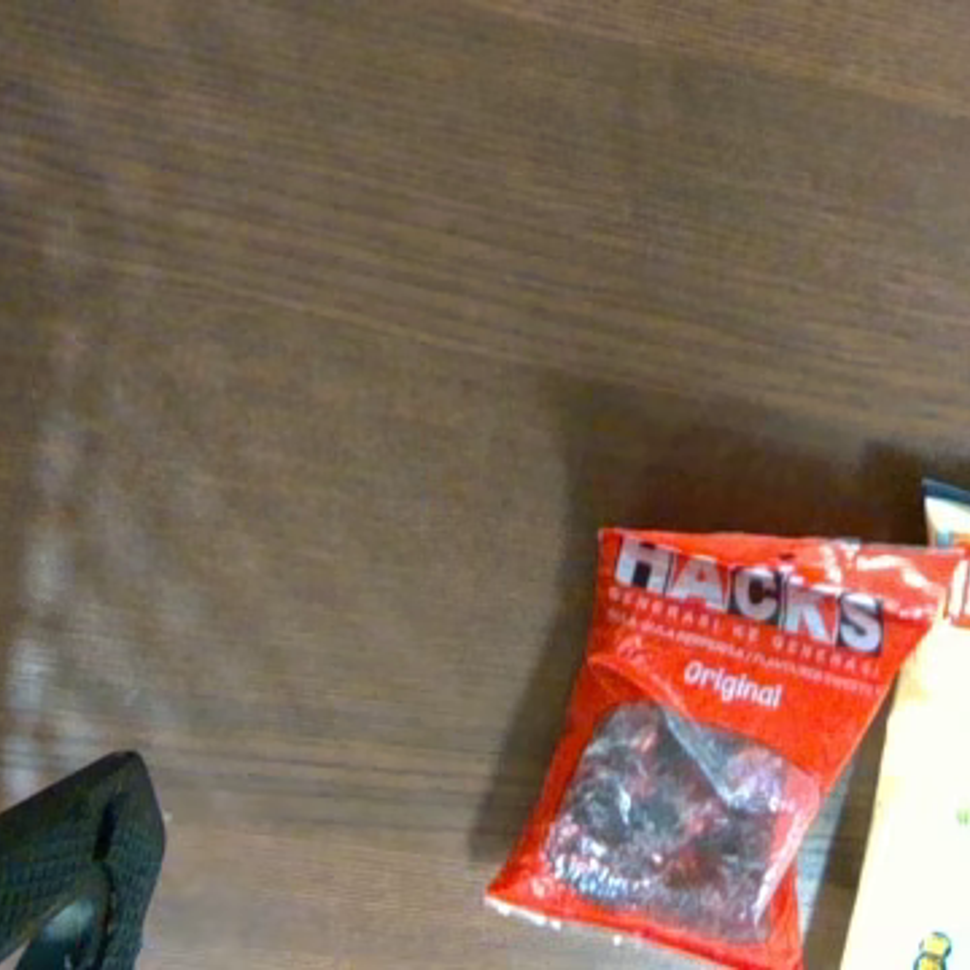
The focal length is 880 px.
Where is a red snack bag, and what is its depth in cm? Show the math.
Pixel: (758, 631)
Opposite edges: (577, 682), (844, 767)
Size in the image = sqrt((844 - 577)^2 + (767 - 682)^2) = 280 px
True size ≈ 9.1 cm
Depth = focal length * true size / size in the image = 880 * 9.1 / 280 = 28.6 cm
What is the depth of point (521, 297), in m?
0.285
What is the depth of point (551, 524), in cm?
29.7
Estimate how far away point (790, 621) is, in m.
0.276
